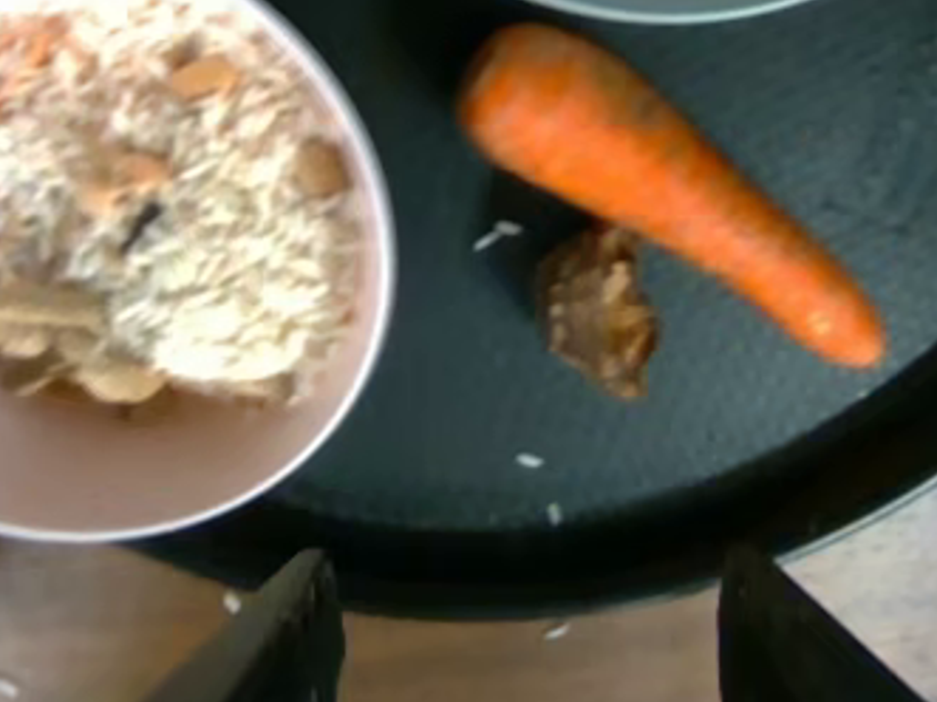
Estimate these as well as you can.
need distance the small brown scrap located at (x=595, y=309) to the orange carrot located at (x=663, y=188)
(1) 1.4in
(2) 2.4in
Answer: 1
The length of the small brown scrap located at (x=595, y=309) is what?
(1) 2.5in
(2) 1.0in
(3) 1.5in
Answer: 3
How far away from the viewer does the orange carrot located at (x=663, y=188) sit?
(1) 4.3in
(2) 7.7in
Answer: 2
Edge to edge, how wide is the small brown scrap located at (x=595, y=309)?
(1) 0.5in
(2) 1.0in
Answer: 2
